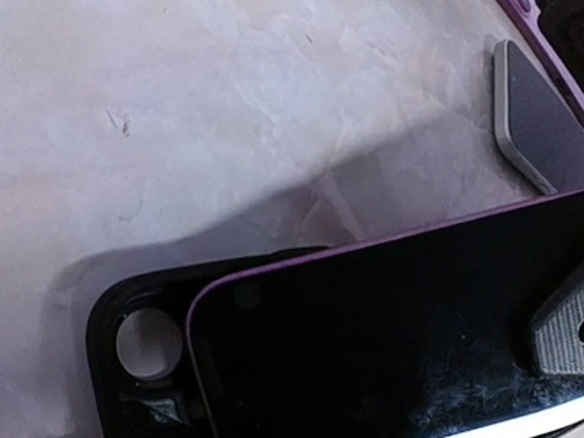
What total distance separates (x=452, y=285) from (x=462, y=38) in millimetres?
158

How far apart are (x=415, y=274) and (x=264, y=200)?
0.046 metres

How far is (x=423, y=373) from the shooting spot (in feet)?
0.379

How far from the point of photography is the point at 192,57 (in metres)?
0.134

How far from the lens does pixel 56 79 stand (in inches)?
4.30

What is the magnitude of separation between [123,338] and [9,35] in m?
0.075

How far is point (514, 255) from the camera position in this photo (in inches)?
4.99

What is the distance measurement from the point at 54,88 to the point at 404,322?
3.87 inches

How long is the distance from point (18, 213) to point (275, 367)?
65 mm

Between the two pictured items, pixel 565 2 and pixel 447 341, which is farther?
pixel 565 2

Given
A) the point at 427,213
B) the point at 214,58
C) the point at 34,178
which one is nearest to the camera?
the point at 34,178

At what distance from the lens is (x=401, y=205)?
6.92 inches

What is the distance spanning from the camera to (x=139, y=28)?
12.5 cm

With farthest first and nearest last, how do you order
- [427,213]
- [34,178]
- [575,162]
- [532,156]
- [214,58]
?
[575,162] > [532,156] > [427,213] > [214,58] > [34,178]

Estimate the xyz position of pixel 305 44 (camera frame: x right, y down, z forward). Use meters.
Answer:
(0.004, -0.057, 0.162)

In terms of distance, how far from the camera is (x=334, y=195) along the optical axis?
15.6 centimetres

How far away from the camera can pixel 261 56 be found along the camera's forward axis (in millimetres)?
149

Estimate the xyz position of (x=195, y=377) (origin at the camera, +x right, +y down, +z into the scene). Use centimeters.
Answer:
(-2.1, 3.4, 10.7)

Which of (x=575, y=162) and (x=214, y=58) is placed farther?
(x=575, y=162)

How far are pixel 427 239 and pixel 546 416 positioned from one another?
0.202ft

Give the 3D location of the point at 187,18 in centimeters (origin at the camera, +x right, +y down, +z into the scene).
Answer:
(-3.0, -5.6, 13.5)

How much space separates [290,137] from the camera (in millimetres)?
150

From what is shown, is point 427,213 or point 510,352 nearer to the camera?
point 510,352
